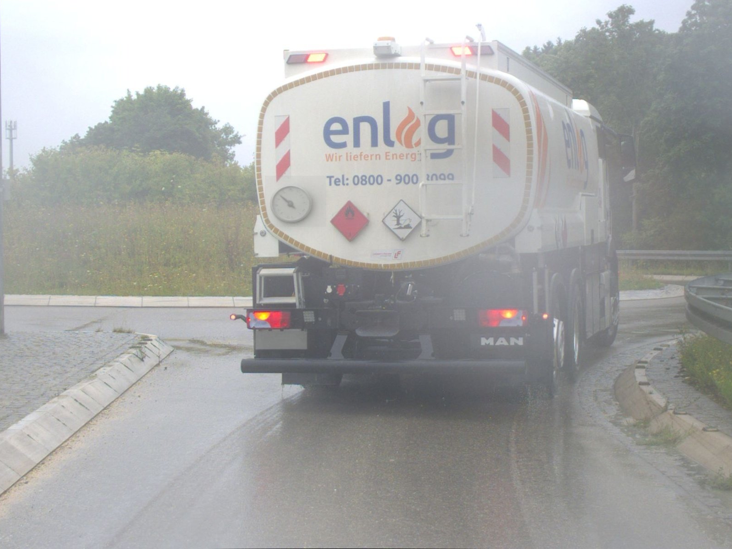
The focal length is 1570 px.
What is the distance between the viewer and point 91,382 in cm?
1289

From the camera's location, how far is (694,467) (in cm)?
1086

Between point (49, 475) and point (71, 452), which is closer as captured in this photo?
point (49, 475)

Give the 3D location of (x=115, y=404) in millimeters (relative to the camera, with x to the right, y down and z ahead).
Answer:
(-2092, 1073, 13027)

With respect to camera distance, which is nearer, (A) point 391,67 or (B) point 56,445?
(B) point 56,445

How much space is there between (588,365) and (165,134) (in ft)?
12.8

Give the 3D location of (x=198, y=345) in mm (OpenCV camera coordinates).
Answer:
(-1380, 579, 12869)

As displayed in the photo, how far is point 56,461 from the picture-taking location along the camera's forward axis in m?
10.1

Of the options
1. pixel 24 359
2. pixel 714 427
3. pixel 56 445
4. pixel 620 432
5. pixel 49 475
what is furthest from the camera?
pixel 24 359

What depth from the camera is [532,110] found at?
12.6 m

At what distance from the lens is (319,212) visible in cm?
1294

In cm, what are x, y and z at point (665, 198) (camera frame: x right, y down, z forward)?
(237, -60, 1240)

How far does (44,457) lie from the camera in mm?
9988

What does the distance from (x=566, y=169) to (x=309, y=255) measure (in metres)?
2.24

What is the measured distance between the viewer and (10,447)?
32.1 feet

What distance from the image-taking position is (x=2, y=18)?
58.0ft

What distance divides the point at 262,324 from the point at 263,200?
1067 mm

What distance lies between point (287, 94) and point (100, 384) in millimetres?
2910

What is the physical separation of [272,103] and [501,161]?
77.3 inches

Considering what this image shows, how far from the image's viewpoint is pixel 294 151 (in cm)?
1302

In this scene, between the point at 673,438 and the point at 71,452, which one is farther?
the point at 673,438

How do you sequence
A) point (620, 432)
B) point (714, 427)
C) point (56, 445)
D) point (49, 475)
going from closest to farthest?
1. point (49, 475)
2. point (56, 445)
3. point (714, 427)
4. point (620, 432)

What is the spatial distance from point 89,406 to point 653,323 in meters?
4.46
